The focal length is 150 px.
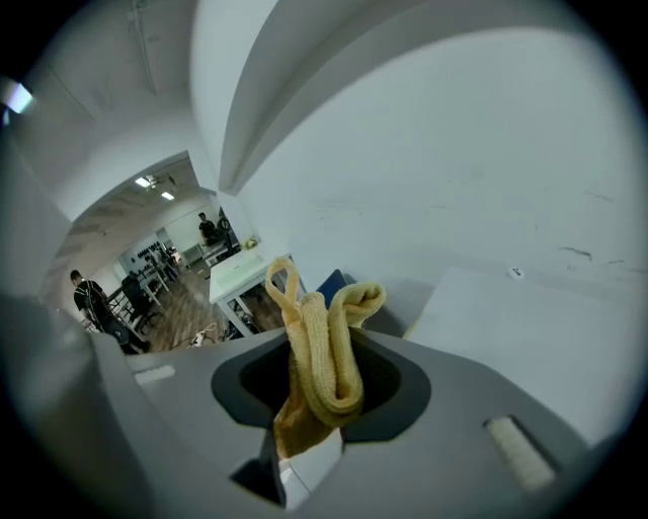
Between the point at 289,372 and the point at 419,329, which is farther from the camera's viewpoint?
the point at 419,329

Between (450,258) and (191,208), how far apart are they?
6585 mm

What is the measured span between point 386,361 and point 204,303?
382.0cm

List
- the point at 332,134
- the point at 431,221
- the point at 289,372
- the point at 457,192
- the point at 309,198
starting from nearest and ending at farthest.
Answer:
the point at 289,372, the point at 457,192, the point at 431,221, the point at 332,134, the point at 309,198

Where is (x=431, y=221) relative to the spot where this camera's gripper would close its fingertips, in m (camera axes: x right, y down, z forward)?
(0.236, -0.126, 0.172)

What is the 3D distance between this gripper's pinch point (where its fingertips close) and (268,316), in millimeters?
1929

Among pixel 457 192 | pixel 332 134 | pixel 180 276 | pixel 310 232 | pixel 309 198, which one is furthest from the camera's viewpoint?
pixel 180 276

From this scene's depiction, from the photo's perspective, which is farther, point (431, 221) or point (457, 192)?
point (431, 221)

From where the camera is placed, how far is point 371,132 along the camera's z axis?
27.4cm

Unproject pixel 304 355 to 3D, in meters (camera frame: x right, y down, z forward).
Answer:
(-0.011, 0.059, 0.081)

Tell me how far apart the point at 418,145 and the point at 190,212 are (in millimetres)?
6502

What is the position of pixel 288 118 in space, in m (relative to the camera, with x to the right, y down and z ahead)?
(-0.122, -0.483, 0.420)

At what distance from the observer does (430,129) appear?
0.620 ft

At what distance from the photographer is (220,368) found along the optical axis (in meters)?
0.051

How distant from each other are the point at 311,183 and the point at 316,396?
0.574 metres

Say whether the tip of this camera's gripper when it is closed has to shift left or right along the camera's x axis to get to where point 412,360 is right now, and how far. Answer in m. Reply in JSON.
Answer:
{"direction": "right", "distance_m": 0.052}

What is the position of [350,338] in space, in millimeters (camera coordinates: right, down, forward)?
(18, 52, 90)

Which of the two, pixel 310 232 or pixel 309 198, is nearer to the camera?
pixel 309 198

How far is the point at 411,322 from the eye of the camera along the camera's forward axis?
1.503 ft

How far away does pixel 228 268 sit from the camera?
1179 mm

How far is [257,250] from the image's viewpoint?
139.7 centimetres

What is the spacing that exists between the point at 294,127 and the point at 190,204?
611.8 cm

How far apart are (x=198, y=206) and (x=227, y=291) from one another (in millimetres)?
5601

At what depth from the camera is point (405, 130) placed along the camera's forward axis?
22.3cm

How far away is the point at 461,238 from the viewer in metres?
0.243

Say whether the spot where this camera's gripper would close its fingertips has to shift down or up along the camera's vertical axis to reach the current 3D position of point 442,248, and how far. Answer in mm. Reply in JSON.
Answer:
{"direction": "up", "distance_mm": 69}

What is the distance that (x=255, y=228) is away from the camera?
5.226 ft
